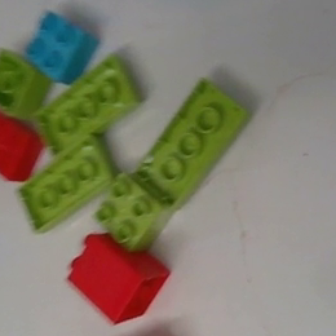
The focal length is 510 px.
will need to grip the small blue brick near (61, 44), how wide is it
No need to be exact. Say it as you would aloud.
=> four centimetres
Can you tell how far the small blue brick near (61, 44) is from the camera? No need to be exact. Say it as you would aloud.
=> twenty-nine centimetres
